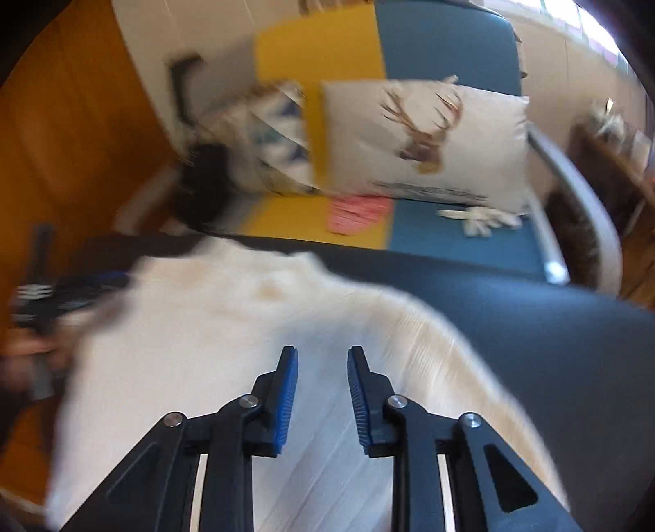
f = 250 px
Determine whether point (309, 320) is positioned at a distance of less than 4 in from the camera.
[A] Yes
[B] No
B
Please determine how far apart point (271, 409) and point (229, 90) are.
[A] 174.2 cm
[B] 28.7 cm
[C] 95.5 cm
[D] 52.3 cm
C
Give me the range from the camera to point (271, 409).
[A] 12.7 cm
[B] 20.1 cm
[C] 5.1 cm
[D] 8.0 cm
D
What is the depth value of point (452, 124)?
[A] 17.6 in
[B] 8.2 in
A
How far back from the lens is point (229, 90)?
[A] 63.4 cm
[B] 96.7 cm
A
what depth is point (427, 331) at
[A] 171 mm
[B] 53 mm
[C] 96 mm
A
